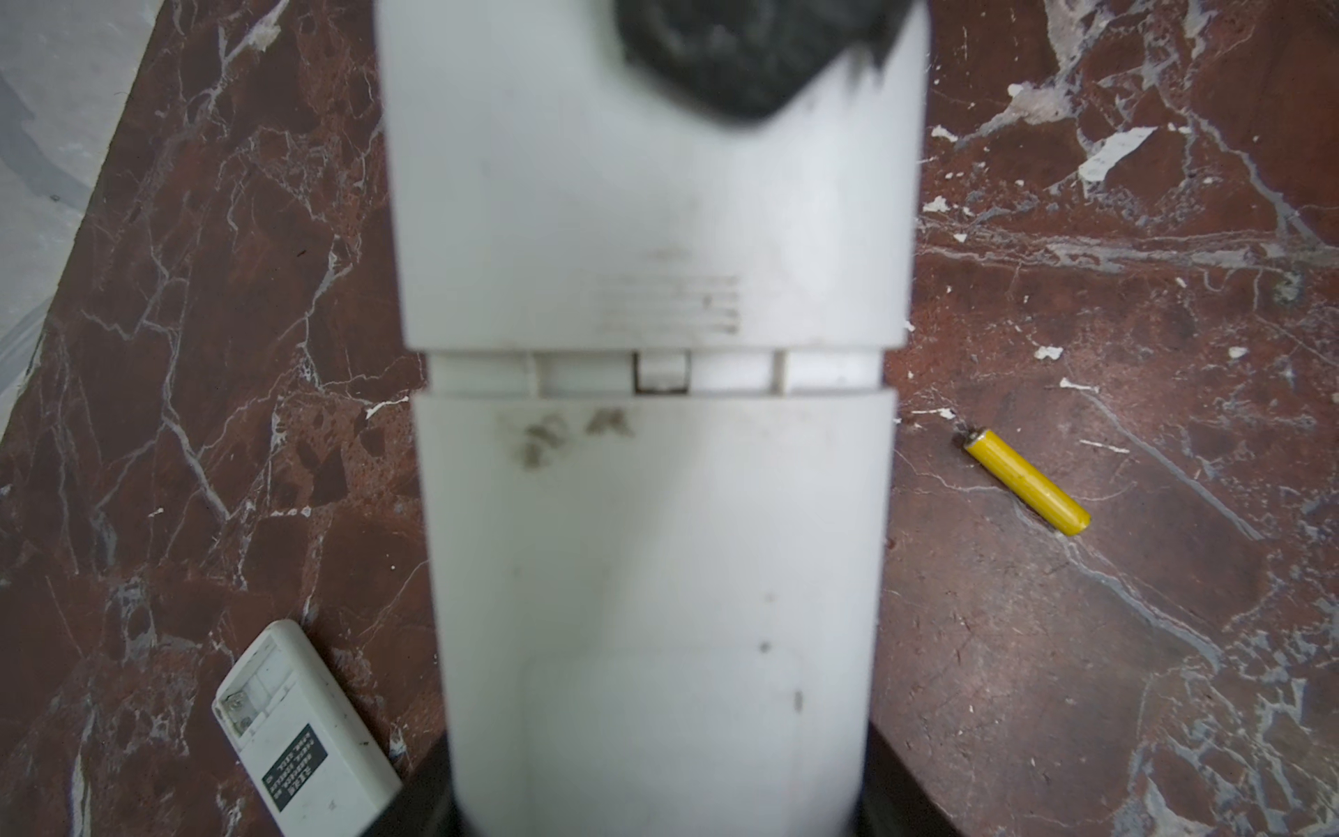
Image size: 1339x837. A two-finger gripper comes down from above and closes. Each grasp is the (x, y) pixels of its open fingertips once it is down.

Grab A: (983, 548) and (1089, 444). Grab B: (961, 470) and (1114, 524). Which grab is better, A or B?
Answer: A

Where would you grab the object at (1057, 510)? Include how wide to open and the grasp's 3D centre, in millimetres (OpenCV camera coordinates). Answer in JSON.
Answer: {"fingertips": [[985, 514], [1051, 447]], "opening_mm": 32, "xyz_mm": [128, 22, 171]}

